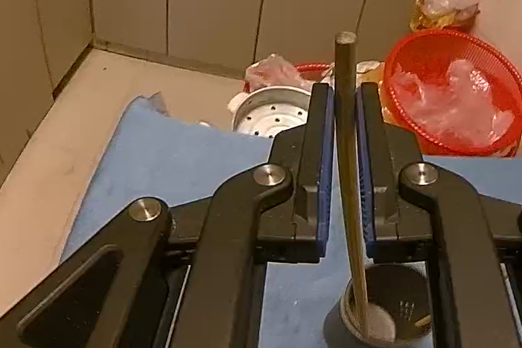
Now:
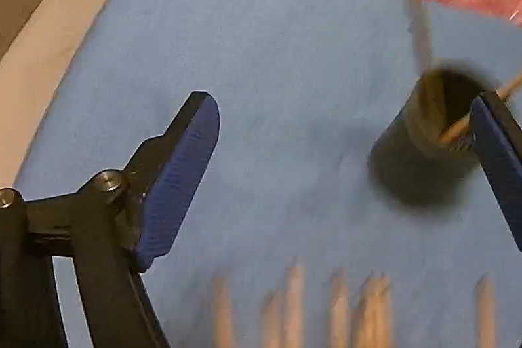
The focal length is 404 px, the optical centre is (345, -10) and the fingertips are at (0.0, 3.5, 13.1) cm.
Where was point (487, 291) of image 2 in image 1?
out of view
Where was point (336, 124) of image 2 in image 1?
[295, 295]
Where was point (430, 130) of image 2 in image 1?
[360, 322]
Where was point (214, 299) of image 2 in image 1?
out of view
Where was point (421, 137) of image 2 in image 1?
[354, 328]
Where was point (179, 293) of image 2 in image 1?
out of view
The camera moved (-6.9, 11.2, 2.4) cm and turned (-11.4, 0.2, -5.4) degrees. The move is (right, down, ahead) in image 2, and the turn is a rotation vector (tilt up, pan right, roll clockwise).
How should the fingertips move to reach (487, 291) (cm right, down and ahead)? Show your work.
Match in image 1: out of view, so can't triangulate
Depth by eye ~ 24.3 cm
Right of the camera ~ 11.5 cm
Down from the camera ~ 24.3 cm
From the fingertips = (right, down, depth) - fingertips = (11.5, 24.3, 24.3) - (0.0, 3.5, 13.1) = (11.5, 20.8, 11.2) cm
Between the fingers? no
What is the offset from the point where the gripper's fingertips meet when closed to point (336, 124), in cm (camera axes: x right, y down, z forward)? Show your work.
Match in image 1: (295, 295)
Lens distortion: too large to triangulate
Depth by eye ~ 34.1 cm
Right of the camera ~ -0.8 cm
Down from the camera ~ 11.7 cm
From the fingertips = (right, down, depth) - fingertips = (-0.8, 11.7, 34.1) - (0.0, 3.5, 13.1) = (-0.8, 8.2, 21.0) cm
Between the fingers? no
